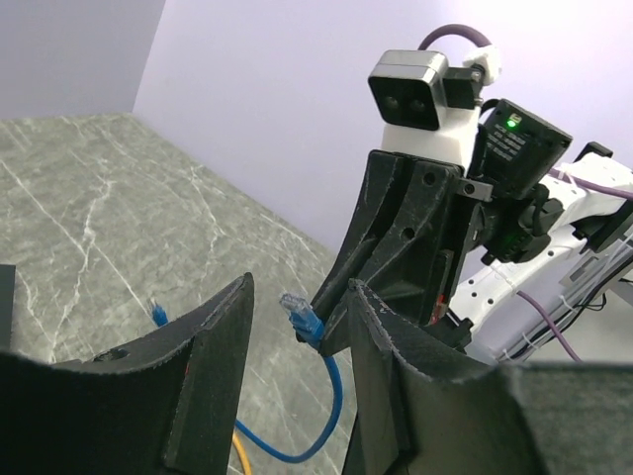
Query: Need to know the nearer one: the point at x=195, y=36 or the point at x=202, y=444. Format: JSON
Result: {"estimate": "point at x=202, y=444"}
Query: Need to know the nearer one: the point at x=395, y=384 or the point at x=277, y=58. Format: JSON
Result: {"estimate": "point at x=395, y=384"}
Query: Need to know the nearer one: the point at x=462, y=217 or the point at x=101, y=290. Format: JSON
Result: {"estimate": "point at x=462, y=217"}
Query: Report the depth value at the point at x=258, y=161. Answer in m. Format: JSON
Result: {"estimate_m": 0.838}
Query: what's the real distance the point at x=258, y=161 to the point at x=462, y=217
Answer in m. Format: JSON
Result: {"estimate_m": 0.660}
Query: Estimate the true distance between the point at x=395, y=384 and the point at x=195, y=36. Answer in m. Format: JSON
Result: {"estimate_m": 0.886}
